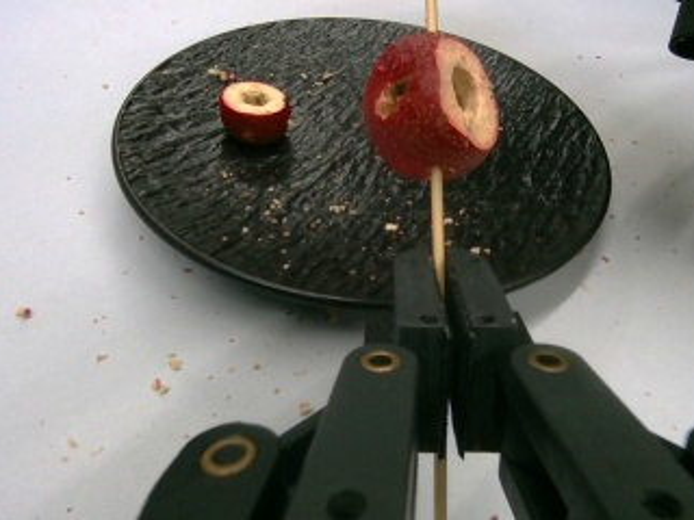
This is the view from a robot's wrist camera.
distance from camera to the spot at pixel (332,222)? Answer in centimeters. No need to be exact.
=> That's 18 cm.
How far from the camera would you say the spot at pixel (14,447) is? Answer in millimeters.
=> Its depth is about 132 mm.
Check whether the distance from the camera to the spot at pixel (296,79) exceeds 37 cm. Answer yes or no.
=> No.
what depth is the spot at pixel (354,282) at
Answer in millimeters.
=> Roughly 148 mm.
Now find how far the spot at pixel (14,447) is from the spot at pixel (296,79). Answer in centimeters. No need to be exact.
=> Close to 19 cm.
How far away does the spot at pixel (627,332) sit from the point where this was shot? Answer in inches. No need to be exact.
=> 6 in from the camera.
